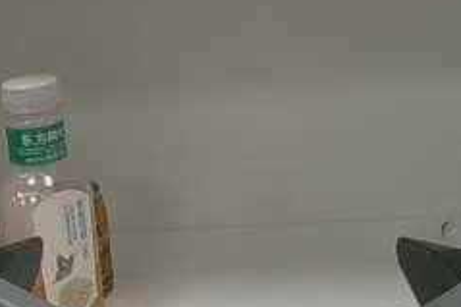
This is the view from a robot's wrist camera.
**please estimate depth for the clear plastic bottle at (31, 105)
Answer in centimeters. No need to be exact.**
roughly 52 cm

